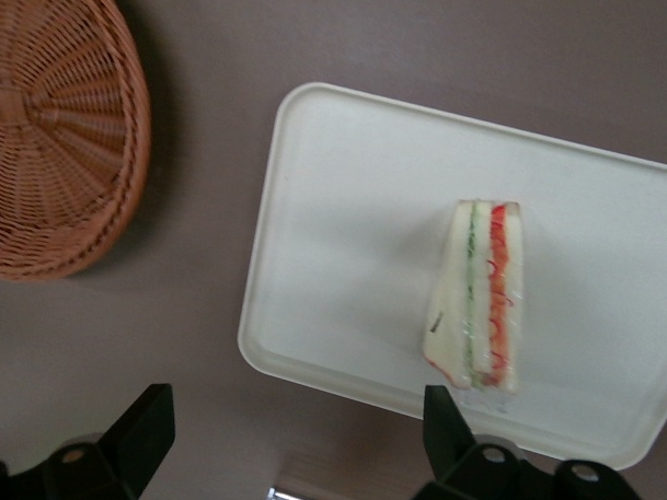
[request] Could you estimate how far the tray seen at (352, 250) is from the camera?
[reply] 36.9 centimetres
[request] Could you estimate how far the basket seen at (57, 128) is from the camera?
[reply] 36.6 centimetres
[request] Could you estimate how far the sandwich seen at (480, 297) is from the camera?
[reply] 29.5 centimetres
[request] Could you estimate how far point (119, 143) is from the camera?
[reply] 36.1 centimetres
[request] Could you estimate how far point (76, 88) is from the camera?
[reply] 35.2 centimetres
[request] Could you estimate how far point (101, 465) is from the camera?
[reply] 10.0 centimetres
